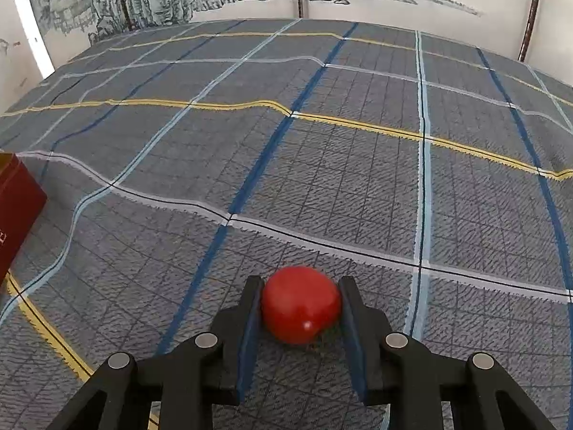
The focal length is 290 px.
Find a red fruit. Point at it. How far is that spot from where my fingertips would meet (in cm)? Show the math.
Where the fingertips would meet: at (301, 289), depth ≈ 12.9 cm
Red fruit: at (299, 299), depth ≈ 10.2 cm
Forward = object depth - fingertip depth = 10.2 - 12.9 = -2.7 cm
Right of the fingertips ≈ -0.1 cm
Down from the fingertips ≈ -0.4 cm
Straight-line distance = sqrt(forward^2 + right^2 + down^2) = sqrt((-2.7)^2 + (-0.1)^2 + (-0.4)^2) = 2.7 cm
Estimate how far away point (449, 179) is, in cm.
17.4
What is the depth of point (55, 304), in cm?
12.2
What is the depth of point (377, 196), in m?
0.166
